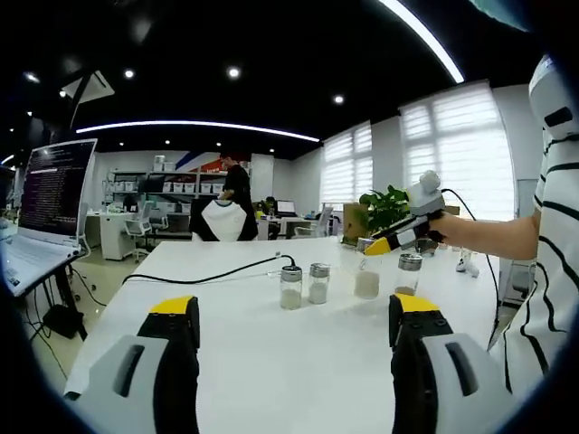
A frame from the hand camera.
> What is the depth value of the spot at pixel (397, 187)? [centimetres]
257.5 cm
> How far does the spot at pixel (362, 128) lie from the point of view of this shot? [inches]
129.2 in
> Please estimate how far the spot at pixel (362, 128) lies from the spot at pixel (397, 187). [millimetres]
1468 mm
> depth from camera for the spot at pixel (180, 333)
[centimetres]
6.2 cm
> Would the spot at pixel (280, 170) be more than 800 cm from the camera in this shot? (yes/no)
no
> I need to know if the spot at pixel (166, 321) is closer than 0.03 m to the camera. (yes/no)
no
